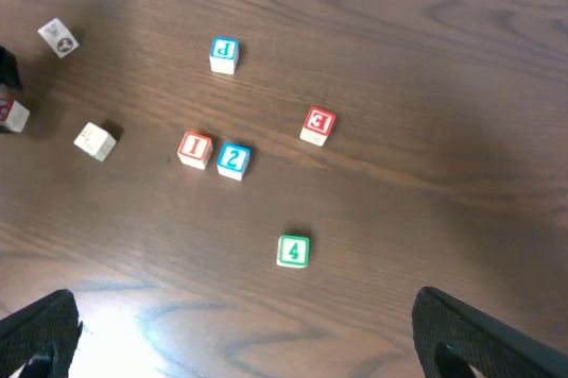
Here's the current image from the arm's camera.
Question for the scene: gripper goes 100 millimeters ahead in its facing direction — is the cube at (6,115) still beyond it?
yep

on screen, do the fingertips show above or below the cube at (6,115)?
below

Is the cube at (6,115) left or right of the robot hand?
left

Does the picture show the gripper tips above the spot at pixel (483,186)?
nope

